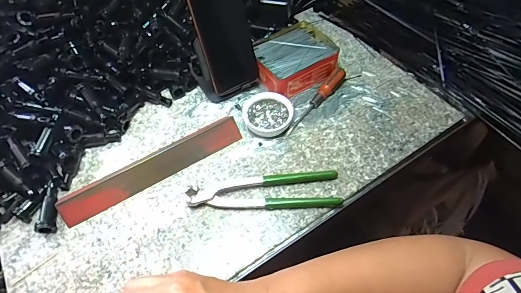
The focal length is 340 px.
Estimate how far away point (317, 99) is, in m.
0.515
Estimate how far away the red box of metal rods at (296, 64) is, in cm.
56.6
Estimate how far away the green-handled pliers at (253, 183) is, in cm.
44.8
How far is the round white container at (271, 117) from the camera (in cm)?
51.8
